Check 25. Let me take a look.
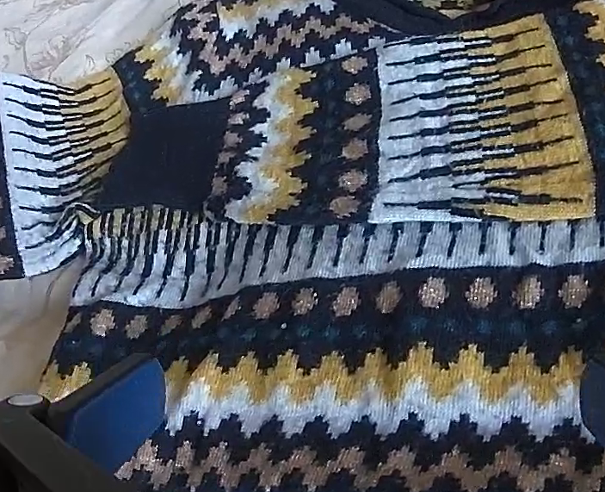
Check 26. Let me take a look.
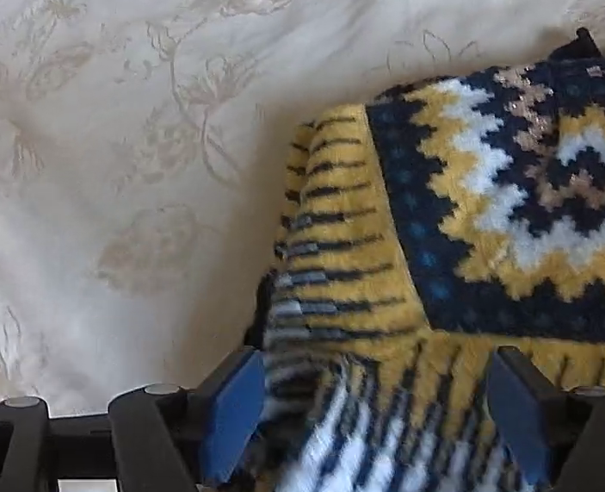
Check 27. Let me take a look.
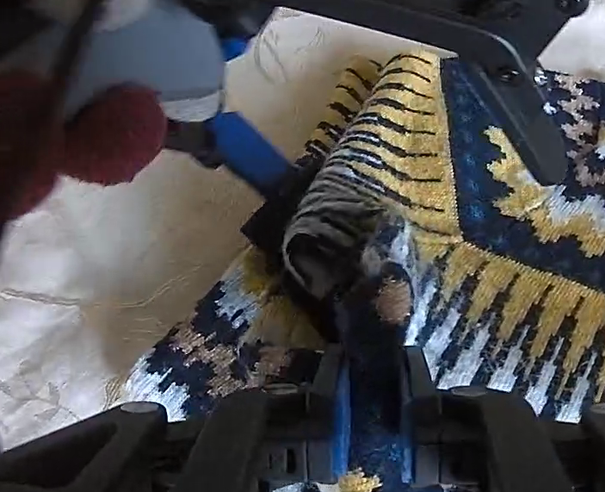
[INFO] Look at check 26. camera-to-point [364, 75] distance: 322 mm
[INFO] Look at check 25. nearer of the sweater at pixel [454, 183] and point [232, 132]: The sweater at pixel [454, 183]
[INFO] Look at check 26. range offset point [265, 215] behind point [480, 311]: 99 mm
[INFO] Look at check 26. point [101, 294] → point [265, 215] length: 95 mm
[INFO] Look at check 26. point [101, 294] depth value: 316 mm
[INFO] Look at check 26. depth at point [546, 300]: 197 mm
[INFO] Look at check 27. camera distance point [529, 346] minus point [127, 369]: -44 mm
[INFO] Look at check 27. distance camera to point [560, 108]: 273 mm
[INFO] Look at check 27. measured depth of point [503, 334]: 207 mm
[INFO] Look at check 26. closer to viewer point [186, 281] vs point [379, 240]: Point [379, 240]
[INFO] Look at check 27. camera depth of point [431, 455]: 99 mm
